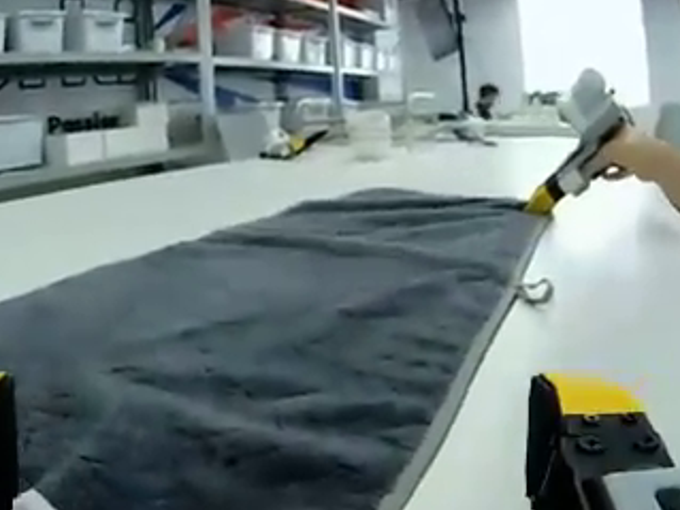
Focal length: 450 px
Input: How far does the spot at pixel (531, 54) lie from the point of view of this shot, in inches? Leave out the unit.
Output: 203.9
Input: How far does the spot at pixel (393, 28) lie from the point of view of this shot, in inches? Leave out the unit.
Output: 195.6
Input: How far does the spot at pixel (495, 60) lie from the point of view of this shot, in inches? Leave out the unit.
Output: 216.4
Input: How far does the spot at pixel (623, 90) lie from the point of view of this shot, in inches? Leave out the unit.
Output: 181.1
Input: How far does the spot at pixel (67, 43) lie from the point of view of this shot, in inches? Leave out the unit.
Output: 72.7
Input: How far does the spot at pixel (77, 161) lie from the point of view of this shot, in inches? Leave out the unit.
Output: 75.2
